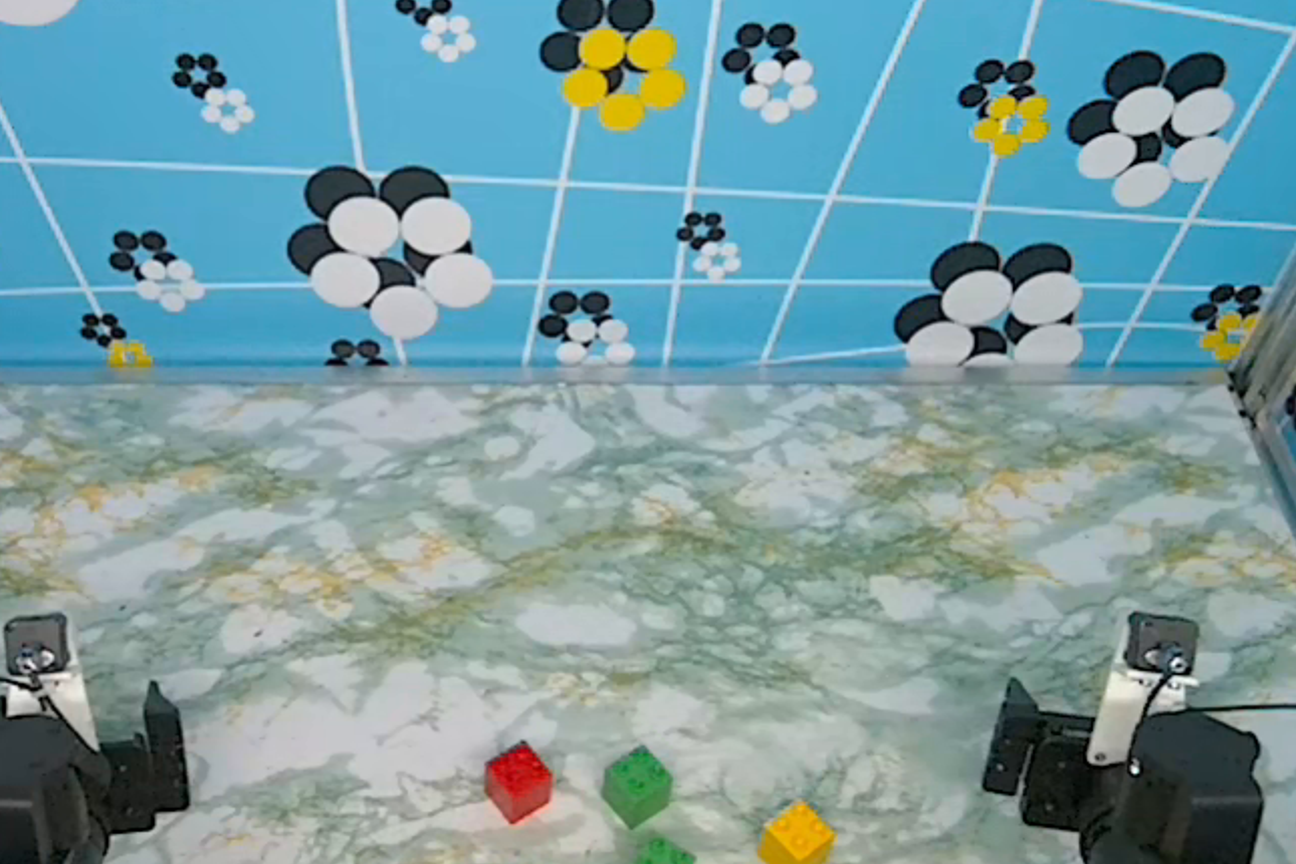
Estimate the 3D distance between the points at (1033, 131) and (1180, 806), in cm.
56.6
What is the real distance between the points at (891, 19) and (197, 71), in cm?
49.0
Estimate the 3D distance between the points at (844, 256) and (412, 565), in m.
0.428
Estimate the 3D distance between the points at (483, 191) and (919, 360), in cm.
40.9
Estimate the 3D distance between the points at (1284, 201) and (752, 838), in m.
0.659
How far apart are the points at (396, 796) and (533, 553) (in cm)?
22.8
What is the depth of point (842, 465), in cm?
116.9
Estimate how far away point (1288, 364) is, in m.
1.213
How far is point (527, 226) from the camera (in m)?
1.166
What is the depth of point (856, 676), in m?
1.048
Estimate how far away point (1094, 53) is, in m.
1.044
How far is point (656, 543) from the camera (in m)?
1.128
